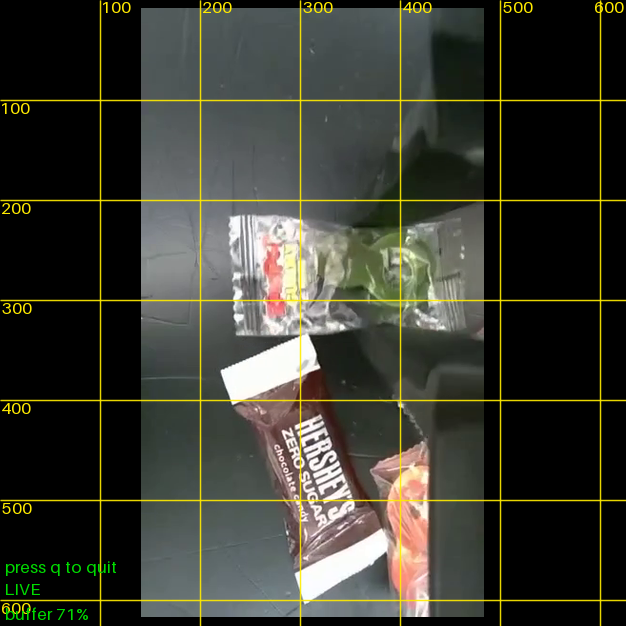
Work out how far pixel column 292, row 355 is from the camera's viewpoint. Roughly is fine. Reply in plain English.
Pixel column 292, row 355 appears at a camera distance of 10cm.
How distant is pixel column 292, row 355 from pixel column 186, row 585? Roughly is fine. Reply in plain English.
distance from pixel column 186, row 585 to pixel column 292, row 355 is roughly 8cm
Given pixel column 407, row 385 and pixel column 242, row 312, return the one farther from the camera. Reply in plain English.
Checking pixel column 407, row 385 against pixel column 242, row 312, the farther from the camera turns out to be pixel column 242, row 312.
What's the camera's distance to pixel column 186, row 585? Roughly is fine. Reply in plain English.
In camera coordinates, pixel column 186, row 585 has a depth of 9cm.
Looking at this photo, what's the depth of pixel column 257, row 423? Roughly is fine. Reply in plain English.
From where the picture was taken, pixel column 257, row 423 is about 10cm away.
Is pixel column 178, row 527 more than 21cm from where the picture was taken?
Nope
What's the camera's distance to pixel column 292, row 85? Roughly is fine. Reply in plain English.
From the lens, pixel column 292, row 85 is about 10cm away.
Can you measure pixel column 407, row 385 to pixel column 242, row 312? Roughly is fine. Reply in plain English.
Between pixel column 407, row 385 and pixel column 242, row 312, the distance is 5cm.
